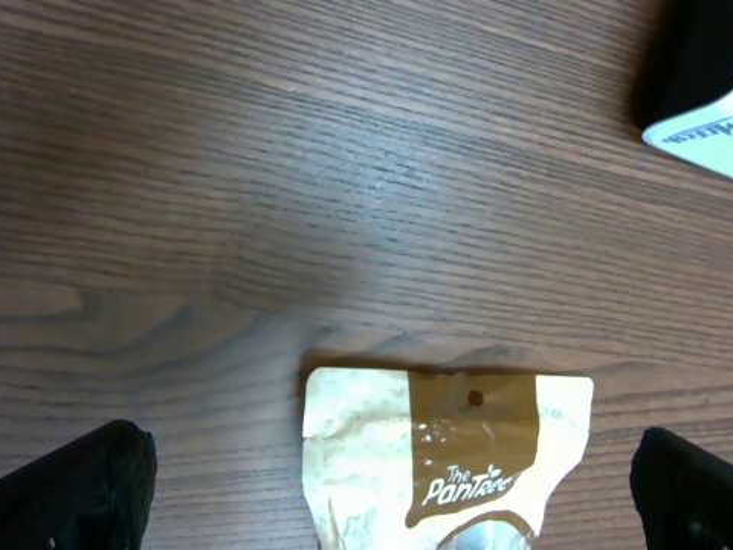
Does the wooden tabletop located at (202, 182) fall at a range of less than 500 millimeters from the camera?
Yep
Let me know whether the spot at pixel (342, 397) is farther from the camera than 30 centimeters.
Nope
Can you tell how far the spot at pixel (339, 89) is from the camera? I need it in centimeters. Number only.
20
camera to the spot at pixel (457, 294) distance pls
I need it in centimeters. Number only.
23
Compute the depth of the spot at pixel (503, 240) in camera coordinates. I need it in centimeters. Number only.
23
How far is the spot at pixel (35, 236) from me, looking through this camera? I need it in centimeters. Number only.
18
